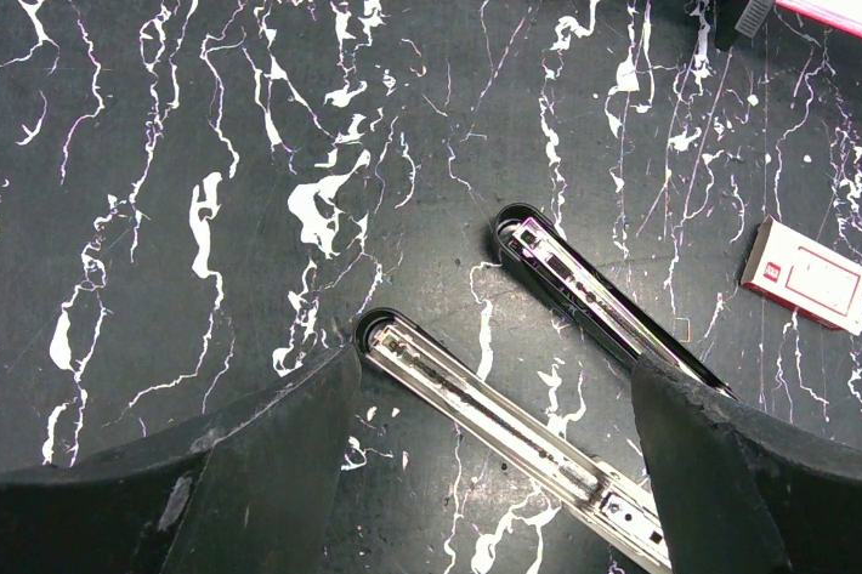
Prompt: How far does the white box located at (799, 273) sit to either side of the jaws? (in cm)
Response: 17.3 cm to the right.

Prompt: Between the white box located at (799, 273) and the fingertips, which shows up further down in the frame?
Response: The fingertips.

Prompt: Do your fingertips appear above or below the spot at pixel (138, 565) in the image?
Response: Above.

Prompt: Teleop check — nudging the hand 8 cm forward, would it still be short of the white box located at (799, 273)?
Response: Yes.

